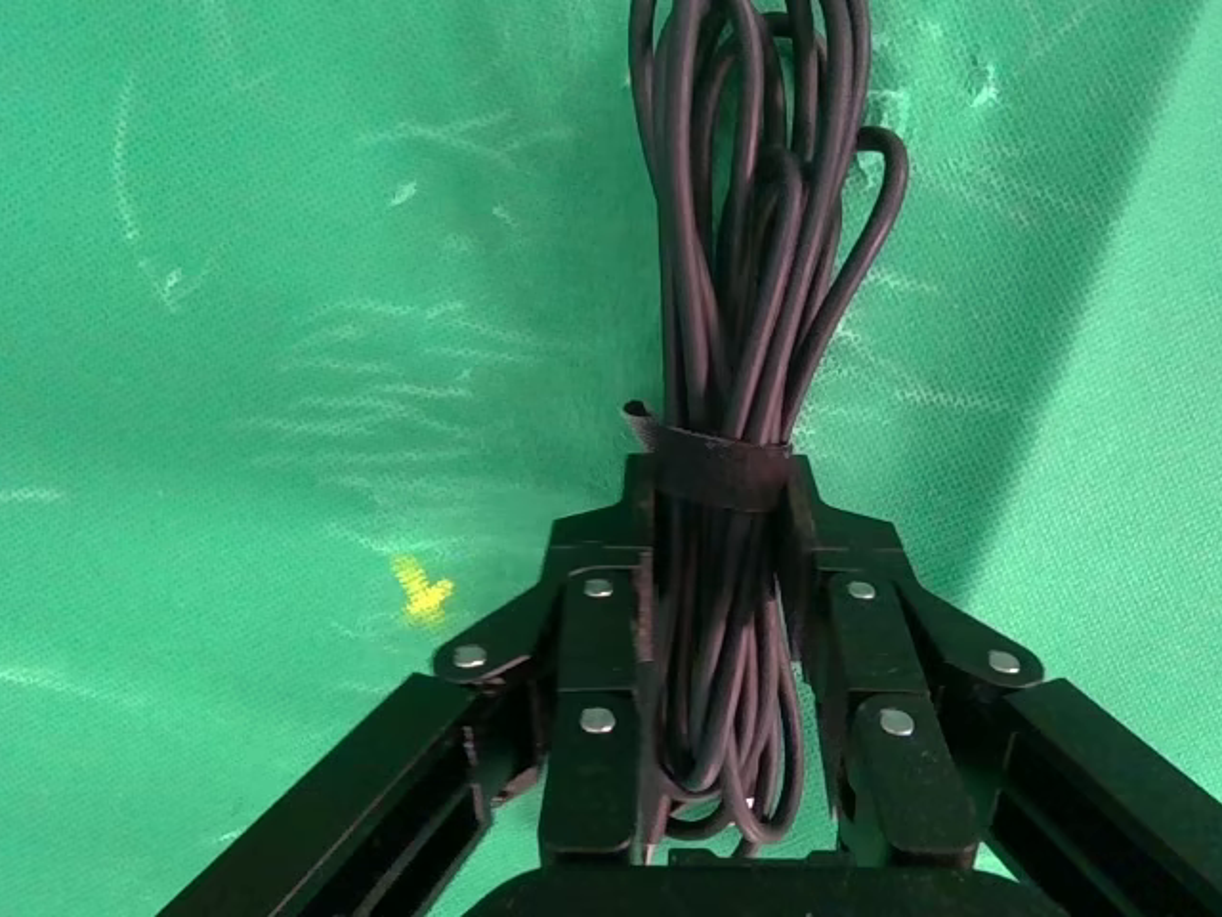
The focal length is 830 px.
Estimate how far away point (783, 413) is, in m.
0.151
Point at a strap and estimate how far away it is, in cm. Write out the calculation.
Location: (722, 472)
Endpoints: (643, 445), (784, 486)
Apparent size = √((784 - 643)² + (486 - 445)²) = 147 px
Actual size ≈ 2.6 cm
Distance from the camera = focal length · actual size / apparent size = 830 · 2.6 / 147 = 14.7 cm
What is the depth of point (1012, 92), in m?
0.157
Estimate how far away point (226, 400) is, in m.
0.163
